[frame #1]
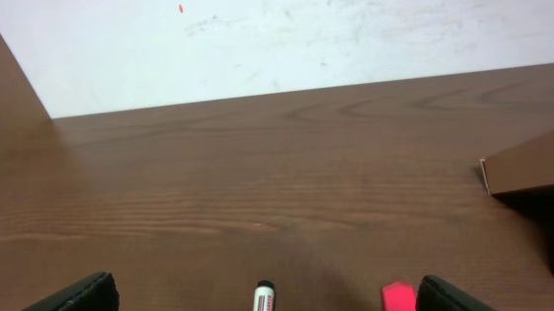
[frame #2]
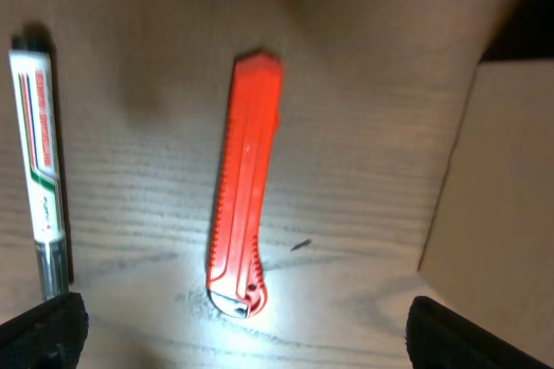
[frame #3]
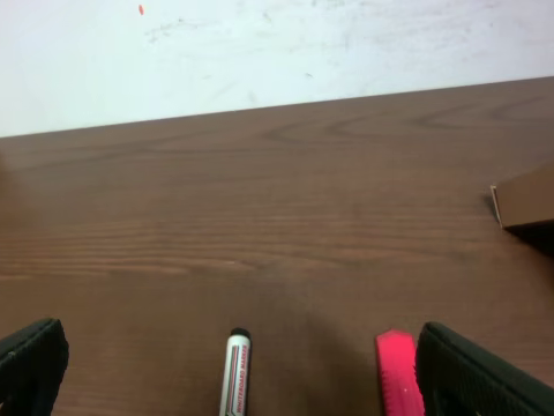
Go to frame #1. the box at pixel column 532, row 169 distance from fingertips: 27.5 cm
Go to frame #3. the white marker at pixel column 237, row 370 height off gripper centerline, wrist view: down: 12.8 cm
